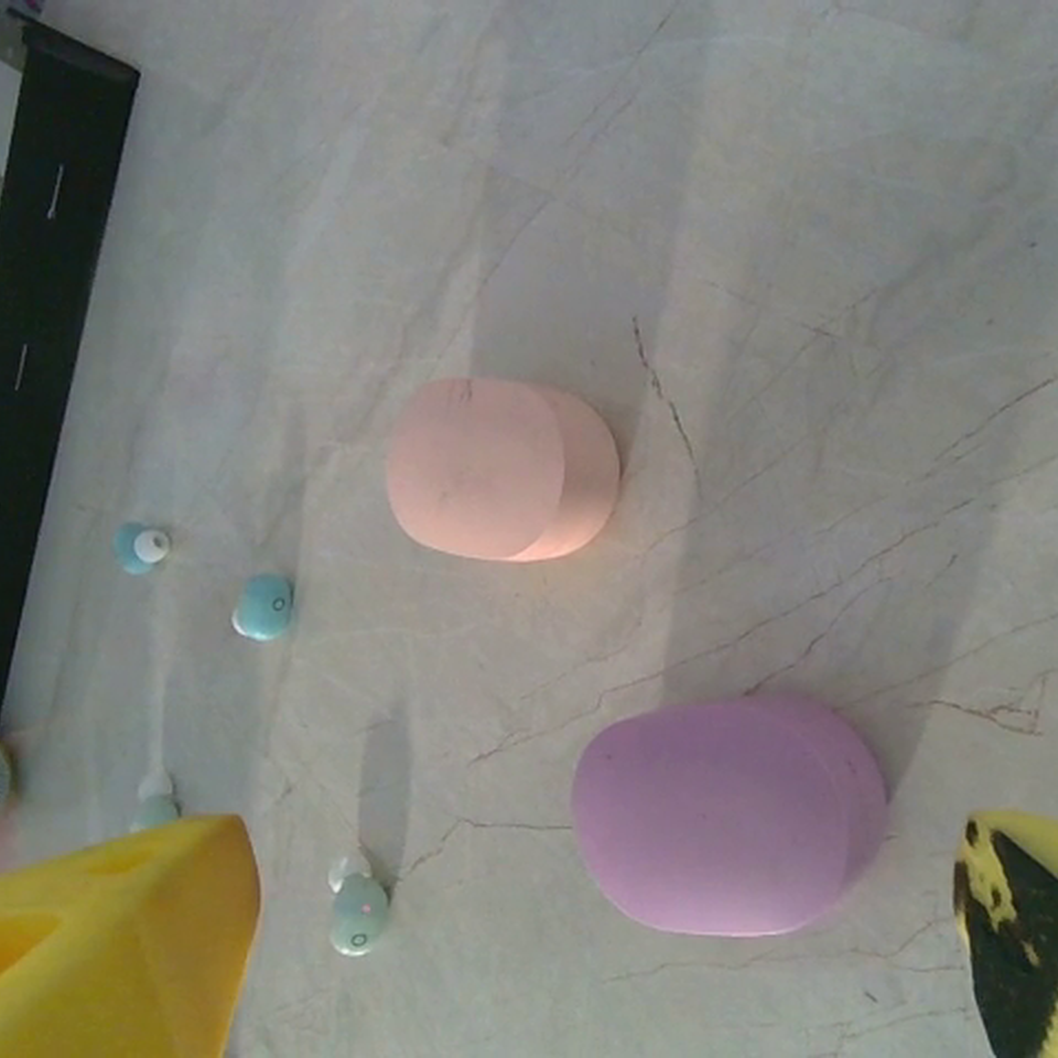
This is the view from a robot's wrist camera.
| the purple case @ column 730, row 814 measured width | 0.04 m |
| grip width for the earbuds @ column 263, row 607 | 0.02 m |
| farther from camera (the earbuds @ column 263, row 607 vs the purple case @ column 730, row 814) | the earbuds |
